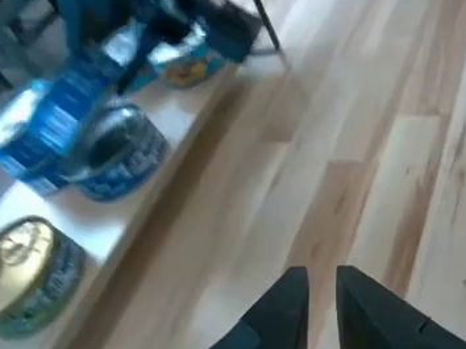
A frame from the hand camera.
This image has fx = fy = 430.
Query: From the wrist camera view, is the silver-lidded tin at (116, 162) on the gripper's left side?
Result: Yes.
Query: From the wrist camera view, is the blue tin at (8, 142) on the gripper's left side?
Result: Yes.
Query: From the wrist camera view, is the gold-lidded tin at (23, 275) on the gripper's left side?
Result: Yes.
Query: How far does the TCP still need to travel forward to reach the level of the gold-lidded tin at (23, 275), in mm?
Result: 155 mm.
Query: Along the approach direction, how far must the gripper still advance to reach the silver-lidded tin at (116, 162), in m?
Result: 0.223 m.
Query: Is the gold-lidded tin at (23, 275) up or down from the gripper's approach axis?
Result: Down.
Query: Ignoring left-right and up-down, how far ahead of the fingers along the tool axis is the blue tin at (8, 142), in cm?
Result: 24.8 cm.
